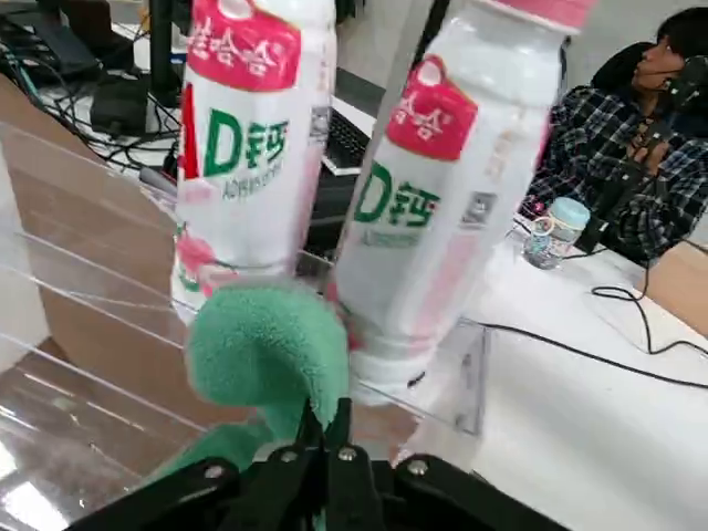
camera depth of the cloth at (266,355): 5.7 in
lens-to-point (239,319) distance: 5.6 in
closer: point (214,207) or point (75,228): Point (214,207)
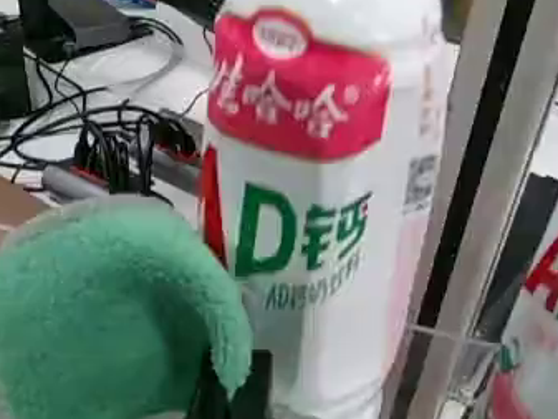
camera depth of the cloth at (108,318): 5.8 in
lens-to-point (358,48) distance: 4.8 in
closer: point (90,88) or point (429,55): Point (429,55)
